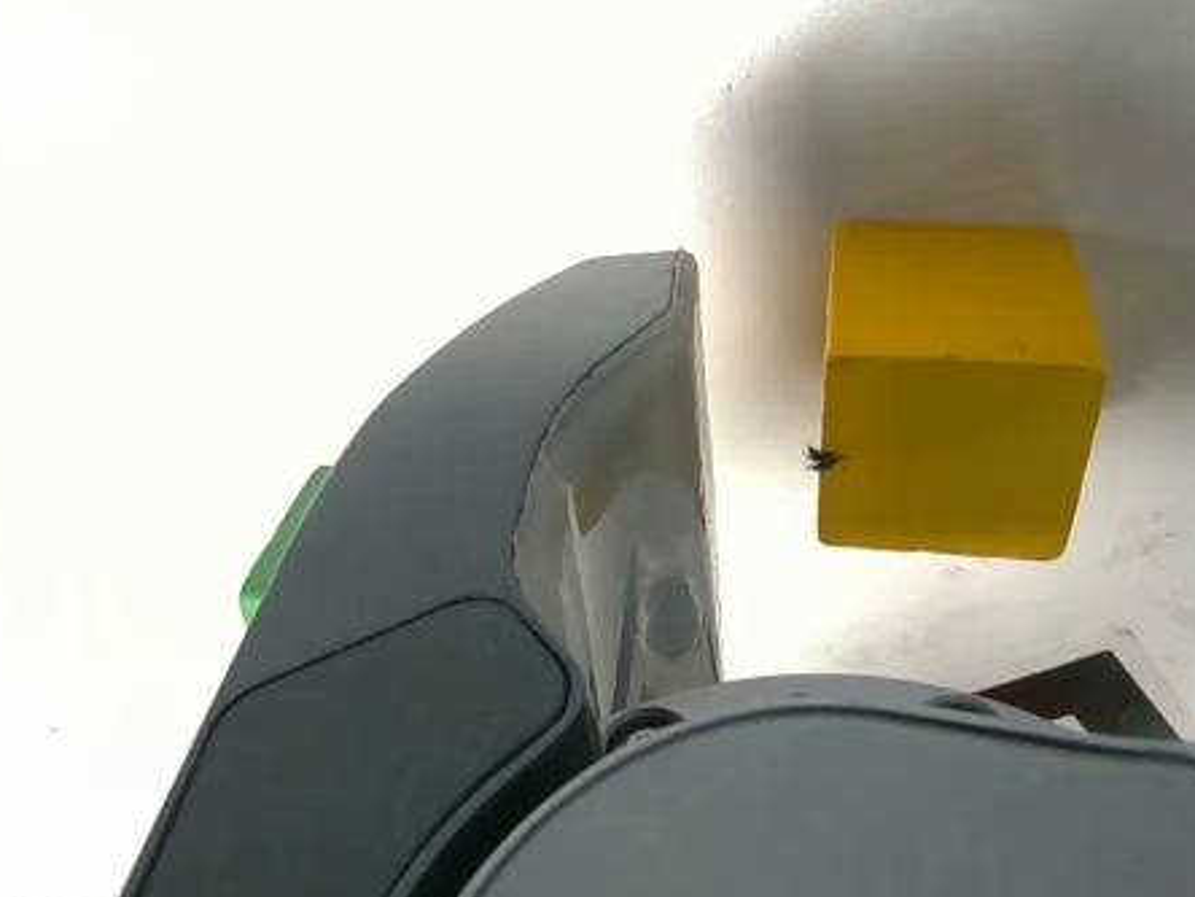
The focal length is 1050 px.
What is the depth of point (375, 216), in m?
0.199
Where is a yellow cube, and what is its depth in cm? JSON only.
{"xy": [964, 356], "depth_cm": 15.0}
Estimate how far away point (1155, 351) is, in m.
0.191
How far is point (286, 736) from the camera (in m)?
0.068
